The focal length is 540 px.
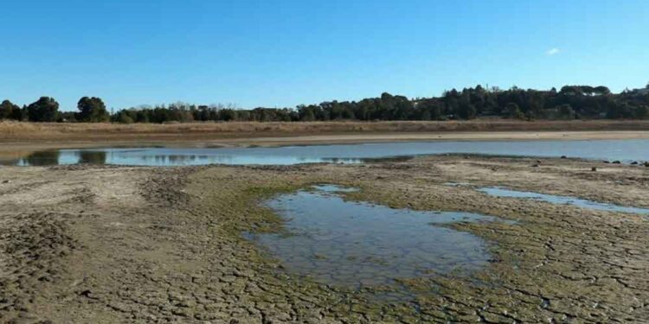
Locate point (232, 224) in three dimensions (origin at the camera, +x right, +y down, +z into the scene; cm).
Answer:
(-208, 140, 1212)

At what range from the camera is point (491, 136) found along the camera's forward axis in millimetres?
65875

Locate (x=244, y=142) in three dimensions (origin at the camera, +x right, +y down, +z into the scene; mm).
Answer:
(-7747, -1843, 52031)

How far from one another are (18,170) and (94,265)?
18321 millimetres

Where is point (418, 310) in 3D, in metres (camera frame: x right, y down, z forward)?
(1.15, 1.83, 6.59)

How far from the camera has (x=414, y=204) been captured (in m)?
14.9

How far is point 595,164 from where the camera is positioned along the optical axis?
27234mm

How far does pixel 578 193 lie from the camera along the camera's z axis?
1705 cm

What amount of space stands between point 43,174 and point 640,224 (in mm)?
21366

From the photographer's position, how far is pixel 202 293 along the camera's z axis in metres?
7.14

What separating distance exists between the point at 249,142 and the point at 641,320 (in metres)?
47.2

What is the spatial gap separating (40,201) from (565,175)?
19.2 meters

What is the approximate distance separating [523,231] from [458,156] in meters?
23.1

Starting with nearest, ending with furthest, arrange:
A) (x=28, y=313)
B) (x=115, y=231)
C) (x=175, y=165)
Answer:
(x=28, y=313)
(x=115, y=231)
(x=175, y=165)

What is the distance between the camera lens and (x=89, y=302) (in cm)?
668

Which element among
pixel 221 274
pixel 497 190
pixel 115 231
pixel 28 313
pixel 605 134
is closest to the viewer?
pixel 28 313

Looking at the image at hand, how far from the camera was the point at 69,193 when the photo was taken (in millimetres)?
16266

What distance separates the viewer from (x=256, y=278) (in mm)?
7914

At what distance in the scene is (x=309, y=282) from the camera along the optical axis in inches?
306

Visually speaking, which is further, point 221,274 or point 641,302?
point 221,274

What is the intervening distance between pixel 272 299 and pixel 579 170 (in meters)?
21.1

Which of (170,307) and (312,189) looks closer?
(170,307)

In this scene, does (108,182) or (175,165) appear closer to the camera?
(108,182)
